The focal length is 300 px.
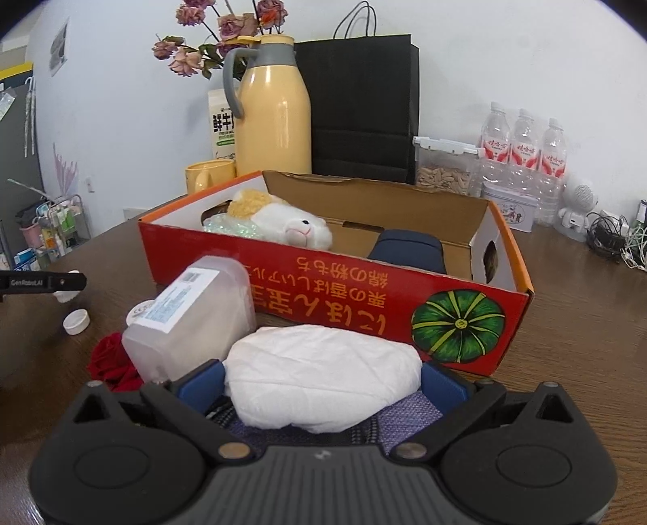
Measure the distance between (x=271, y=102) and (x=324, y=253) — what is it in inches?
14.83

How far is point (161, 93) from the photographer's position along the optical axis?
767mm

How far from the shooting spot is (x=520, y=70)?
1.267 feet

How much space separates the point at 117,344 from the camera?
0.157m

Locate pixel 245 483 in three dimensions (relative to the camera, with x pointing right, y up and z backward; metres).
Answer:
(-0.014, -0.035, -0.045)

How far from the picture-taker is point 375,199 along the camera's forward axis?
15.07 inches

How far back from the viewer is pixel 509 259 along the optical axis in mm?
199

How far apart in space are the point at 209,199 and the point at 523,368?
368mm

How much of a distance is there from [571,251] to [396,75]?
1.439 feet

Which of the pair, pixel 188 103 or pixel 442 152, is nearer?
pixel 442 152

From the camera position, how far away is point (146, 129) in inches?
34.38

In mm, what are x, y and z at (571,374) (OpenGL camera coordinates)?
(203, -67, -178)

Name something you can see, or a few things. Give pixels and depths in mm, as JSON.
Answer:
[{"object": "loose white cap", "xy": [77, 321], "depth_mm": 217}, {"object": "translucent plastic container", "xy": [190, 319], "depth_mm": 145}, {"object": "plush sheep", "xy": [283, 220], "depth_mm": 281}, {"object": "red cardboard box", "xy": [364, 299], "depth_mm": 191}, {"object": "seed container", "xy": [445, 170], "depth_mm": 462}]

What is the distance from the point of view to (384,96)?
0.456 metres

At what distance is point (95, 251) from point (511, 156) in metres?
0.762

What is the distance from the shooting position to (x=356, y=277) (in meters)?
0.184

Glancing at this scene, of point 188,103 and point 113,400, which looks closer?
point 113,400

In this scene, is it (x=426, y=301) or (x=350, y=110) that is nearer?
(x=426, y=301)
